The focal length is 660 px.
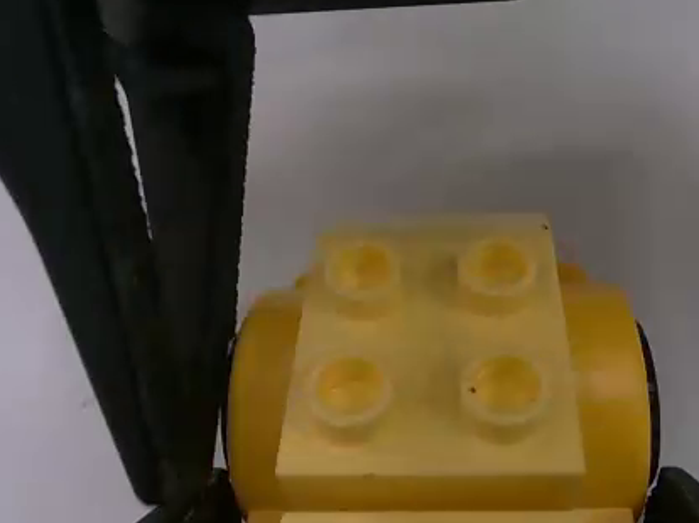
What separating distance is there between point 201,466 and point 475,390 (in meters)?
0.037

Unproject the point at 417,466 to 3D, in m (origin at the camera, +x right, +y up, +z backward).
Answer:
(0.007, -0.022, -0.069)

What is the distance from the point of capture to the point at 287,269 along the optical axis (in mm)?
155

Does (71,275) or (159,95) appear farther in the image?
(159,95)

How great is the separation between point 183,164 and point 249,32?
27mm

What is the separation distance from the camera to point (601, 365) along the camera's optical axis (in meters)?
0.083

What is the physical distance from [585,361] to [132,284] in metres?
0.055

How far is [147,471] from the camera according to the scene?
0.079 m

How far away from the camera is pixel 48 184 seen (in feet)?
0.221

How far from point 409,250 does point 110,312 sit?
3.7 centimetres

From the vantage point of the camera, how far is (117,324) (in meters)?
0.071

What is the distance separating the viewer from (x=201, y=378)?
85 millimetres

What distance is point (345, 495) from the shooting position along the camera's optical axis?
0.228 ft

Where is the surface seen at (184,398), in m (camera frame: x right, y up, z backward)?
(-0.019, -0.016, -0.079)

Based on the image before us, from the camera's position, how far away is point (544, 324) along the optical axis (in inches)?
3.08

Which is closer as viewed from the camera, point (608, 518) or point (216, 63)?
point (608, 518)

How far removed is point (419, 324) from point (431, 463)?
0.018 meters

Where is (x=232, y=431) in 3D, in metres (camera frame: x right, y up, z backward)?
(-0.015, -0.022, -0.089)

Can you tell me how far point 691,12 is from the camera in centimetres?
18.5

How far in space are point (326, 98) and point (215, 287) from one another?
0.106m

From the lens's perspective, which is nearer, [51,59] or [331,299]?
[51,59]
